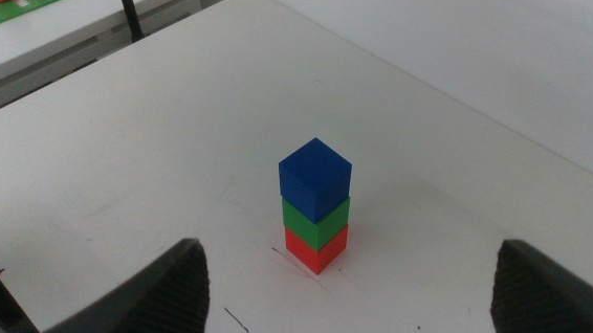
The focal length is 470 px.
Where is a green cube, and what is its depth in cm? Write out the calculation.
Position in the image: (315, 234)
Edge pixels: (285, 225), (345, 223)
Apparent size = sqrt((345 - 285)^2 + (225 - 223)^2) = 60 px
Actual size: about 6.5 cm
Distance = focal length * actual size / apparent size = 470 * 6.5 / 60 = 50.9 cm
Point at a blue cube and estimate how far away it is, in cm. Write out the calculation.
Position in the image: (315, 171)
Edge pixels: (291, 155), (340, 203)
Apparent size = sqrt((340 - 291)^2 + (203 - 155)^2) = 69 px
Actual size: about 6.7 cm
Distance = focal length * actual size / apparent size = 470 * 6.7 / 69 = 45.6 cm
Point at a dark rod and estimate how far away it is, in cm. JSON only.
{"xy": [136, 24], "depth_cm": 87.1}
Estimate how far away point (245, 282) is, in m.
0.53
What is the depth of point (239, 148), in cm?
66.0
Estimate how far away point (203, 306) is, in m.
0.11
